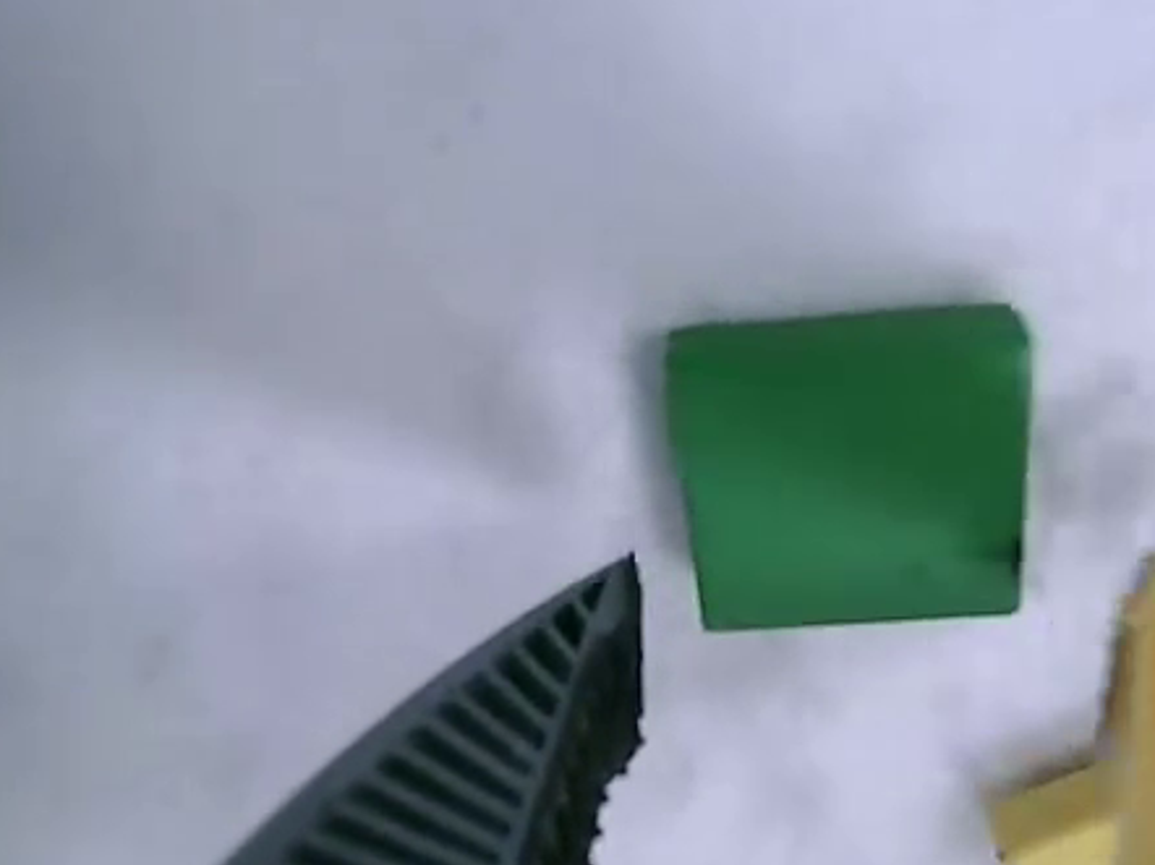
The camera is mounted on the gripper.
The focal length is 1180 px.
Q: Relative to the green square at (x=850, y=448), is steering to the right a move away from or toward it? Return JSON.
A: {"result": "toward"}
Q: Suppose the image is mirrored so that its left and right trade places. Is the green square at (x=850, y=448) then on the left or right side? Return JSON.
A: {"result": "left"}
